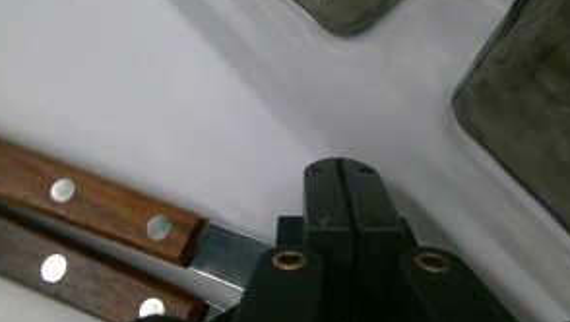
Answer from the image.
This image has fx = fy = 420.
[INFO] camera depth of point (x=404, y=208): 0.109 m
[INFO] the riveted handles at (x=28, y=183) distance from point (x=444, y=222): 0.107 m
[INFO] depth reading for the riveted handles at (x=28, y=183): 0.108 m
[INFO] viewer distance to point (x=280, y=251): 0.070 m
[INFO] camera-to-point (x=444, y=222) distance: 0.107 m
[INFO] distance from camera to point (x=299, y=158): 0.115 m
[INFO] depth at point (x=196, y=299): 0.099 m
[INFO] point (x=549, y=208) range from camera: 0.104 m
